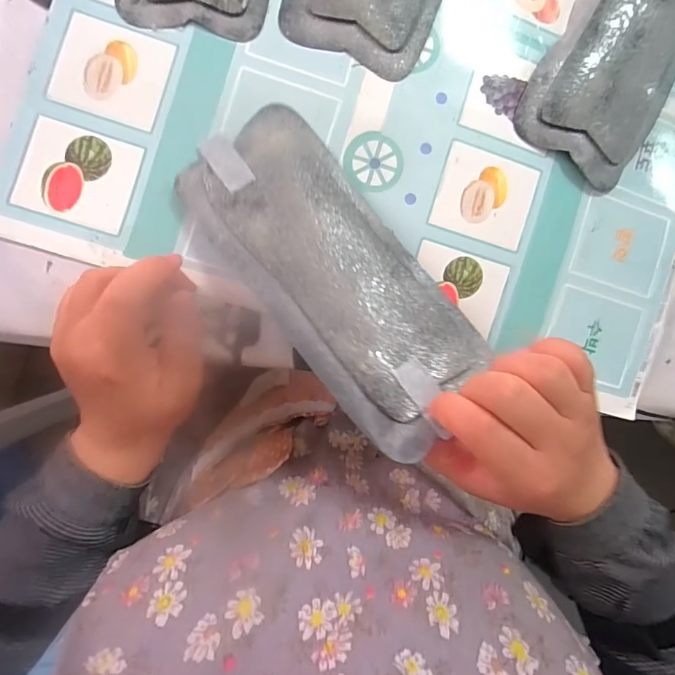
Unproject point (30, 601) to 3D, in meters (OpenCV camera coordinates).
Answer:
(-0.182, 0.156, 0.302)

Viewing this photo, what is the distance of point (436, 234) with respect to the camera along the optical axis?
0.31 metres

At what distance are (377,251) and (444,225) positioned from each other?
0.06 meters

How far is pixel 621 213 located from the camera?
1.031ft

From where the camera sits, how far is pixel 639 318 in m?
0.33

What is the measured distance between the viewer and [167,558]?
0.887ft

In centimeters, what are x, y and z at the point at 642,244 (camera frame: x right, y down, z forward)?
(23.2, -7.1, 32.0)

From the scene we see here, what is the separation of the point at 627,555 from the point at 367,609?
0.16 metres

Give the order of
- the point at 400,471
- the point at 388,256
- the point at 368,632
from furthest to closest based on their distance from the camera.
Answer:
the point at 400,471 → the point at 388,256 → the point at 368,632

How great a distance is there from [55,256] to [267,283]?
144 mm

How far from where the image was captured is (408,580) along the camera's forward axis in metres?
0.26

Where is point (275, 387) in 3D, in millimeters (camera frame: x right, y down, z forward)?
(-57, 46, 448)

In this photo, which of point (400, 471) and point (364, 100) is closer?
point (364, 100)

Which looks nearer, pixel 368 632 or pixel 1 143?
pixel 368 632

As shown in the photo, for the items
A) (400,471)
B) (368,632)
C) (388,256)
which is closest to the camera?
(368,632)

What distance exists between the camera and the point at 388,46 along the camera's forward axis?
28.7 cm

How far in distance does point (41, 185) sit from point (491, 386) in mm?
299

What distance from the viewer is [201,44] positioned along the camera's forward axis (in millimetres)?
289

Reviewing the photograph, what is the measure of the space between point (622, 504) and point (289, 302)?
23.4 cm

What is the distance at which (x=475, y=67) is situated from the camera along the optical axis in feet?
0.96

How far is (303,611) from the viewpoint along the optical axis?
0.811 feet

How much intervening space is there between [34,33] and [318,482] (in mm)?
345

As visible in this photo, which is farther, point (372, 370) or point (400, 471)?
point (400, 471)
